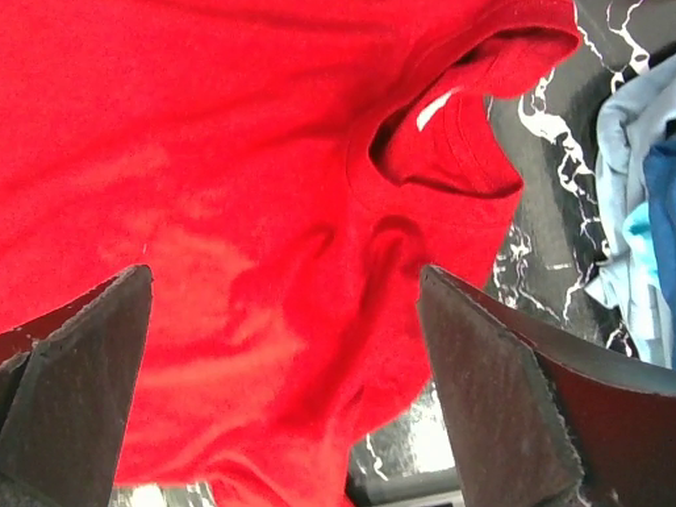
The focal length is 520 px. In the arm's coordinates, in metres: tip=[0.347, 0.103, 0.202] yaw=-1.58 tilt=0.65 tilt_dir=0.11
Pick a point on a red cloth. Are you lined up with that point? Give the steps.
Red cloth: pixel (158, 78)
Where the gripper would land if lowered vertically: (313, 176)
Gap right in the picture ≈ -0.096 m
Gap up in the picture ≈ 0.062 m
Picture right, in the arm's axes = (cos(yaw), sin(yaw)) = (cos(-1.58), sin(-1.58)) = (-0.009, -1.000)
Picture up, in the arm's axes = (-sin(yaw), cos(yaw)) = (1.000, -0.009)
Move = gap right × picture right + gap up × picture up = -0.096 × (-0.009, -1.000) + 0.062 × (1.000, -0.009) = (0.063, 0.095) m
Goal = tip + move = (0.347, 0.103) + (0.063, 0.095) = (0.410, 0.198) m
Distance to move = √(0.063² + 0.095²) = 0.114 m
Lined up (within 0.02 m)? 0.114 ≥ 0.02, so no
